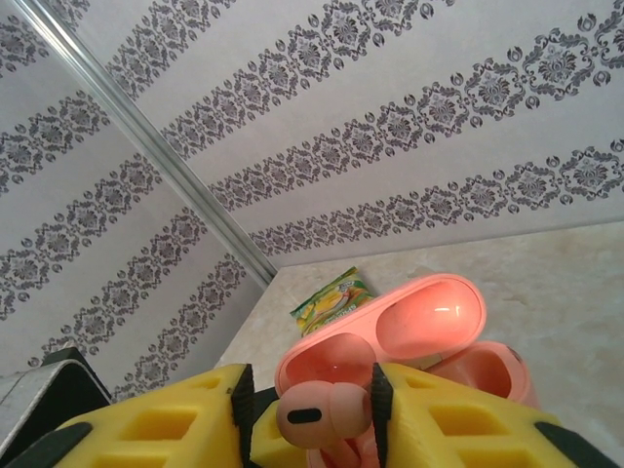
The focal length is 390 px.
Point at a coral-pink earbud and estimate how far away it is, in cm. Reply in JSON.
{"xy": [319, 413], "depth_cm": 8.8}
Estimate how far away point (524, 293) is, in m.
0.444
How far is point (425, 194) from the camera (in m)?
0.550
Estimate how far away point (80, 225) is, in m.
0.640
